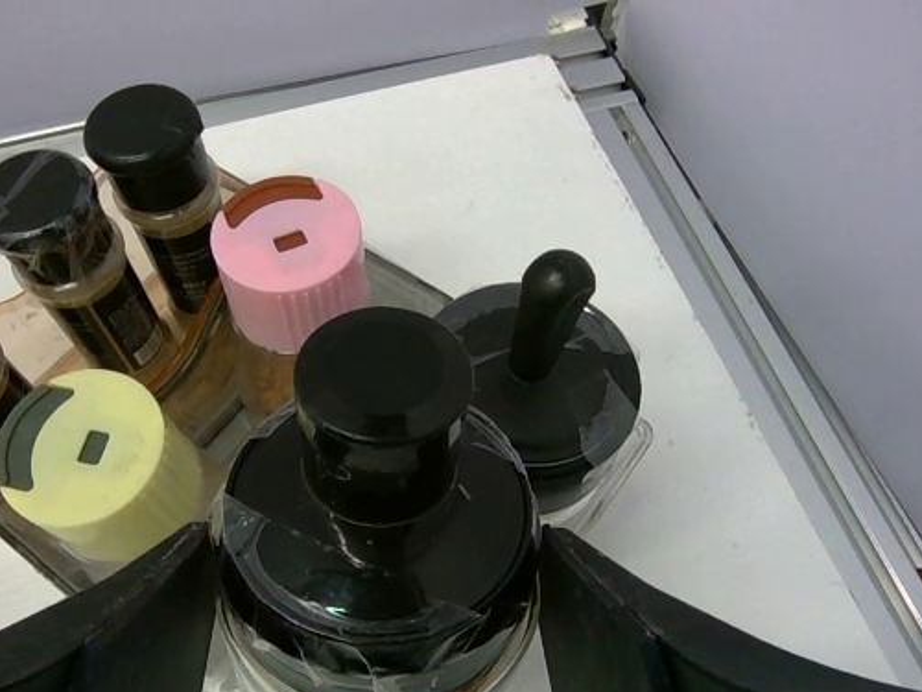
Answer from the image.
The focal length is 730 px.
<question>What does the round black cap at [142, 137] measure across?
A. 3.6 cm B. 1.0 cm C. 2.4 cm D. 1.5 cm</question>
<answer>A</answer>
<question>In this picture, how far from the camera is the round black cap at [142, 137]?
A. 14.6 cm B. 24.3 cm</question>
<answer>B</answer>
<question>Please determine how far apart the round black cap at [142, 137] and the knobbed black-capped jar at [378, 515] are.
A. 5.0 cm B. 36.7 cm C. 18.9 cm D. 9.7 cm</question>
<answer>C</answer>
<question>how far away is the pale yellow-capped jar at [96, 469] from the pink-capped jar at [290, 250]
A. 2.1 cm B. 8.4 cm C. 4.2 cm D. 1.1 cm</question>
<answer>B</answer>
